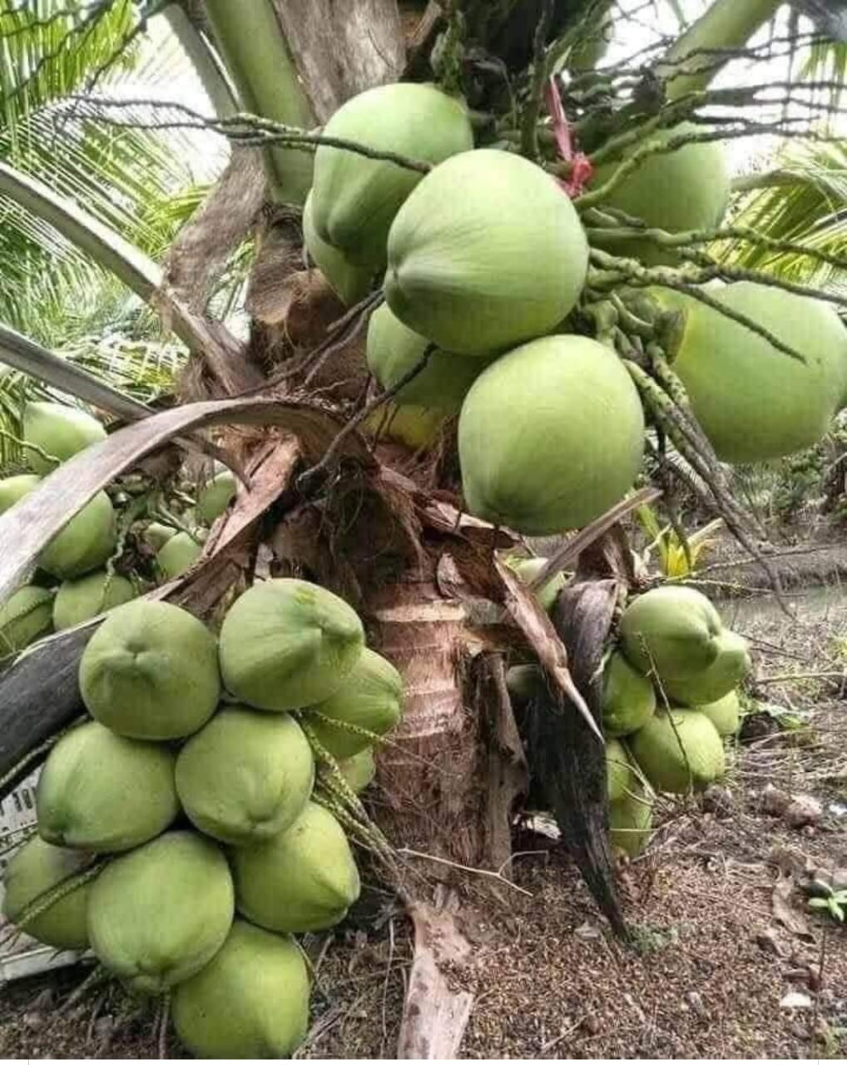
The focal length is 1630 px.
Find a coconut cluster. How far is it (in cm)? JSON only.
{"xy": [658, 700], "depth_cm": 269.8}
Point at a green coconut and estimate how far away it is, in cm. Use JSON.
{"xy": [485, 255], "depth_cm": 154.2}
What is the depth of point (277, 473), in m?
2.352
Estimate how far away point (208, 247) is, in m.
2.568
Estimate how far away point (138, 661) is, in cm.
189.0
